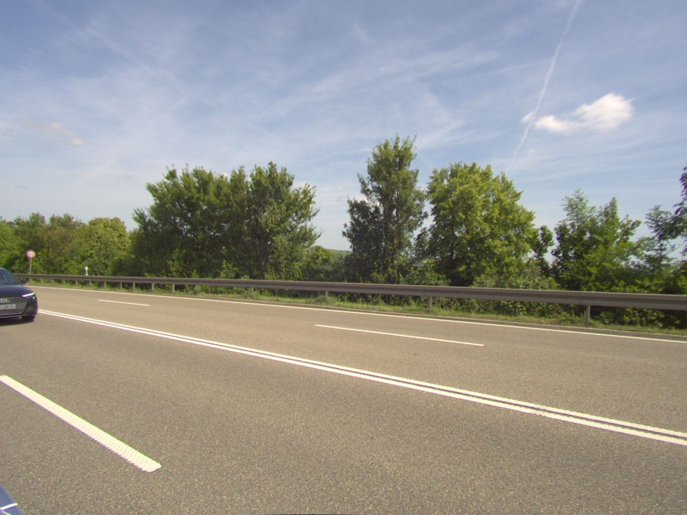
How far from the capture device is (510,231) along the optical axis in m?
17.6

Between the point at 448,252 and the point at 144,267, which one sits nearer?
the point at 448,252

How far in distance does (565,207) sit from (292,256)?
38.5 feet

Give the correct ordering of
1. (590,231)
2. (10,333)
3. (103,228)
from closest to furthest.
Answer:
(10,333), (590,231), (103,228)

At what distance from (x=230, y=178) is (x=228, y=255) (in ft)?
16.7

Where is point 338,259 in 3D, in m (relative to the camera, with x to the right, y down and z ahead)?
(-0.24, 0.11, 19.94)

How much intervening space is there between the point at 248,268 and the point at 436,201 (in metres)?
10.4

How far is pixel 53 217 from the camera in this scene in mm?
40766

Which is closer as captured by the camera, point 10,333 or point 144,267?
point 10,333

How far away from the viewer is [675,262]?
1193 centimetres

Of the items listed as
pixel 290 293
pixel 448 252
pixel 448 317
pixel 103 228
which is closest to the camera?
pixel 448 317

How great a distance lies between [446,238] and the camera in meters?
16.8

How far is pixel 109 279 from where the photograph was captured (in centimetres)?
2488

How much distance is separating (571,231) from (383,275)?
6536 millimetres

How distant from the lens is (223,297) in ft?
60.3

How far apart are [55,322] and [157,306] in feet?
15.2

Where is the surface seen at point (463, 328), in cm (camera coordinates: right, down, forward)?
(280, 162, 1026)

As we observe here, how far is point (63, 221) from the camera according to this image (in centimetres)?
4151

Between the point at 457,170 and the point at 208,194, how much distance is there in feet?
47.2

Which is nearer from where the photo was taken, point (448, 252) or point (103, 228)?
point (448, 252)

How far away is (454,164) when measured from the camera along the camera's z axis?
18360 millimetres

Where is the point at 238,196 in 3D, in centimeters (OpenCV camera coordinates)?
(-596, -337, 2395)

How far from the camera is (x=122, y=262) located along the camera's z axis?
93.5 feet
